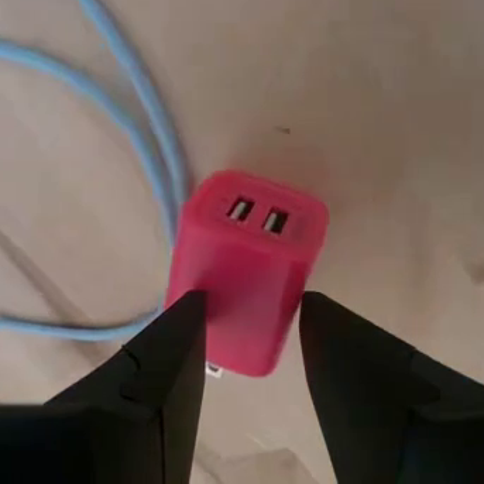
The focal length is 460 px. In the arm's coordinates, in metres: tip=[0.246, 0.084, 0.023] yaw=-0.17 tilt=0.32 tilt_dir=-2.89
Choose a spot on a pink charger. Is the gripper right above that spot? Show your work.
Pink charger: pixel (247, 270)
Where the gripper would land: (260, 313)
Gap right in the picture ~ -0.003 m
Gap up in the picture ~ 0.014 m
Picture right, in the arm's axes = (cos(yaw), sin(yaw)) = (cos(-0.17), sin(-0.17)) = (0.986, -0.169)
Picture up, in the arm's axes = (-sin(yaw), cos(yaw)) = (0.169, 0.986)
Move = gap right * picture right + gap up * picture up = -0.003 * (0.986, -0.169) + 0.014 * (0.169, 0.986) = (-0.001, 0.014) m
Goal = tip + move = (0.246, 0.084) + (-0.001, 0.014) = (0.245, 0.098) m
Length of the move = sqrt((-0.001)**2 + 0.014**2) = 0.014 m
Lined up (within 0.02 m)? 0.014 < 0.02, so yes
